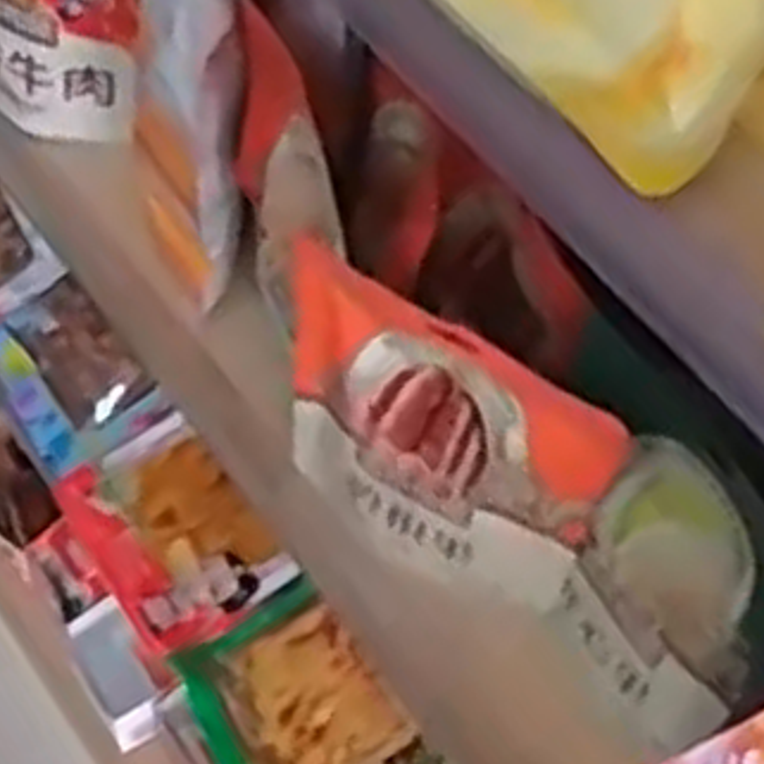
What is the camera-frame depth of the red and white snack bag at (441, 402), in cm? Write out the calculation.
Edge pixels: (289, 258), (634, 465)
Real size across the line of sight ≈ 15.9 cm
Apparent size = √((634 - 289)² + (465 - 258)²) = 402 px
Focal length ≈ 1620 px
Distance = focal length × real size / apparent size = 1620 × 15.9 / 402 = 64.1 cm
